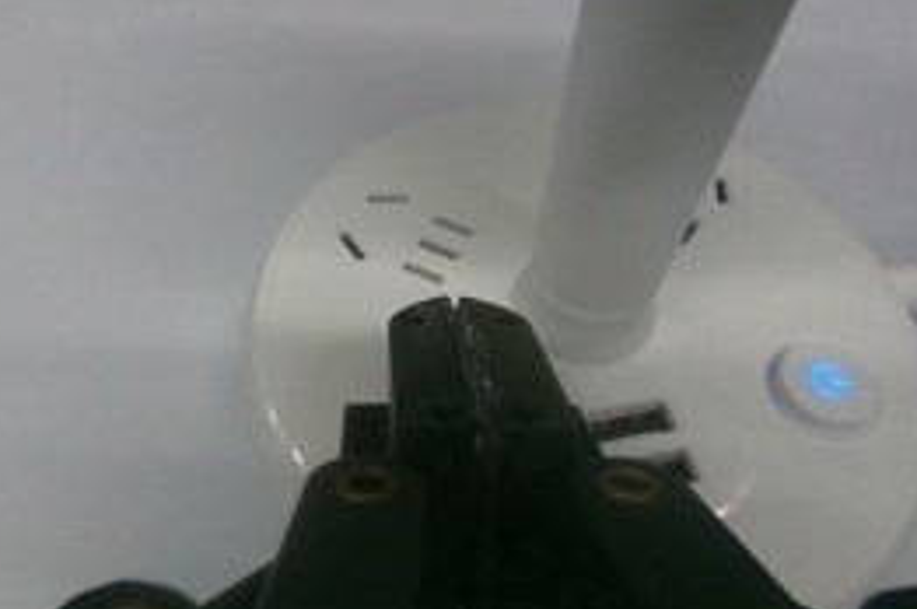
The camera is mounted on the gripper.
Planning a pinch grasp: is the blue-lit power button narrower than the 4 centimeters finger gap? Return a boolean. true
